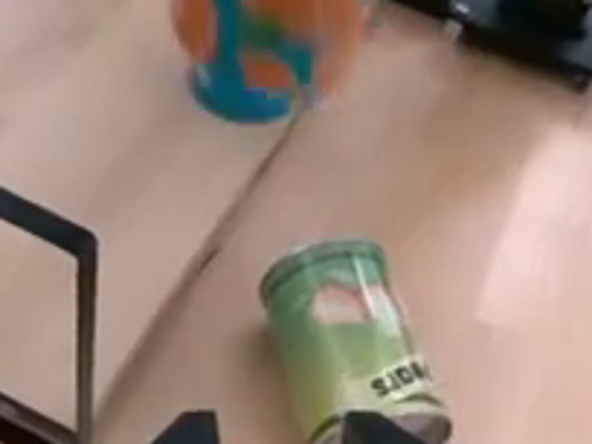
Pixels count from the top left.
How far does the point at <520, 169> lie from the point of view of this shot? Answer in a sentence. Answer: In this image, the depth of the point at <520, 169> is roughly 0.626 meters.
Checking: how far is the green-labelled can at <349, 352> from the point at <251, 433>? Reply in plain English. Answer: Straight-line distance, the green-labelled can at <349, 352> to the point at <251, 433>: 0.073 meters.
Judging by depth only, is the point at <320, 387> nearer to the viewer than the point at <494, 111>? Reply YES or NO. Answer: YES
Depth of the point at <584, 390> minus depth of the green-labelled can at <349, 352>? Answer in a sentence. Answer: The depth of the point at <584, 390> exceeds that of the green-labelled can at <349, 352> by 0.095 meters.
Could you check which is nearer to the camera, the point at <364, 387> or the point at <590, 140>? Answer in a sentence. Answer: Between the point at <590, 140> and the point at <364, 387>, the nearer to the camera turns out to be the point at <364, 387>.
So how far away from us is the point at <251, 433> in this picture? Answer in a sentence. Answer: The point at <251, 433> has a depth from the camera of 0.460 meters.
What's the as-the-crow-flies distance from the point at <584, 390> to the point at <494, 111>? Answer in a sentence. Answer: Between the point at <584, 390> and the point at <494, 111>, the distance is 0.214 meters.
